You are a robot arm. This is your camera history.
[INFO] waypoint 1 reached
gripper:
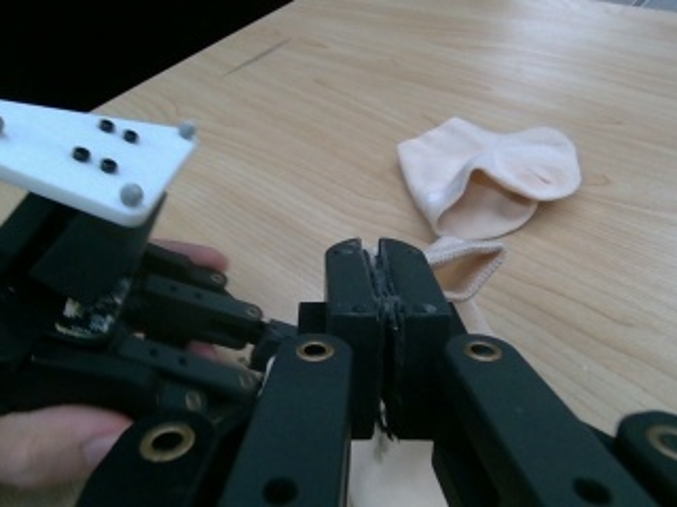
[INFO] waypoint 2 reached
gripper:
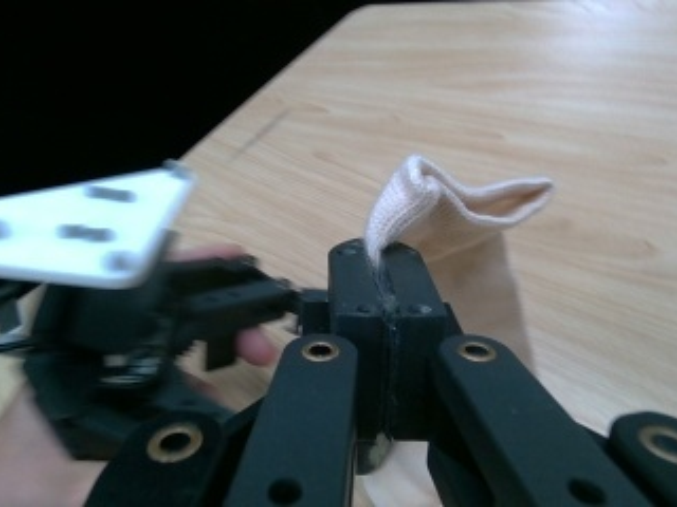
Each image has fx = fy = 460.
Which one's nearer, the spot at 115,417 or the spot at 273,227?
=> the spot at 115,417
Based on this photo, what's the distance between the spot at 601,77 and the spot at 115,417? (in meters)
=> 0.360 metres
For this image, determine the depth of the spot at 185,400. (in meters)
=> 0.154 metres
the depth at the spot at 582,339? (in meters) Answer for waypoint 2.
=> 0.212 metres
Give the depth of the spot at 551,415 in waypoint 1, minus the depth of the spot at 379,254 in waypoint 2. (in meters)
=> -0.057 metres
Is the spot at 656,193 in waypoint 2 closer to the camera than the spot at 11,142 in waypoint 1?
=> no
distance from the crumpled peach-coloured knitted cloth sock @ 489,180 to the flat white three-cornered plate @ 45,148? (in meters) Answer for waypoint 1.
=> 0.224 metres
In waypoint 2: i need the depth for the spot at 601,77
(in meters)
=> 0.325 metres
